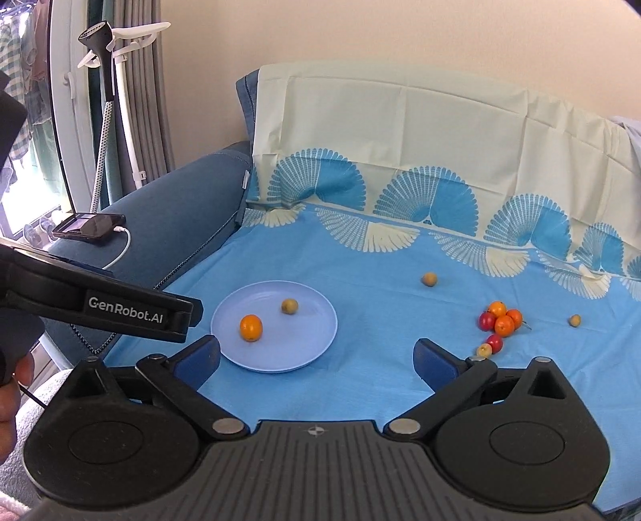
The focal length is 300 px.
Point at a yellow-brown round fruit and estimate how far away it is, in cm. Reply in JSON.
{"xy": [290, 306], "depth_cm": 48.0}
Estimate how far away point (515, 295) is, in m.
0.521
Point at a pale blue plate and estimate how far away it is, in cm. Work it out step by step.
Position in the image: (292, 340)
Opposite edges: (211, 326), (337, 326)
Size in pixels = 337 - 211 = 126 px
Real size: about 19.3 cm
Distance from the camera = focal length * real size / size in pixels = 300 * 19.3 / 126 = 46.0 cm
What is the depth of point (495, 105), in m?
0.549
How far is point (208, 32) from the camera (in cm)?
73.4
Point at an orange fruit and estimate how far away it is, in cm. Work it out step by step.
Position in the image: (250, 324)
Opposite edges: (251, 314), (251, 341)
Size in pixels = 341 - 314 = 27 px
Real size: about 4.0 cm
Distance from the camera = focal length * real size / size in pixels = 300 * 4.0 / 27 = 44.4 cm
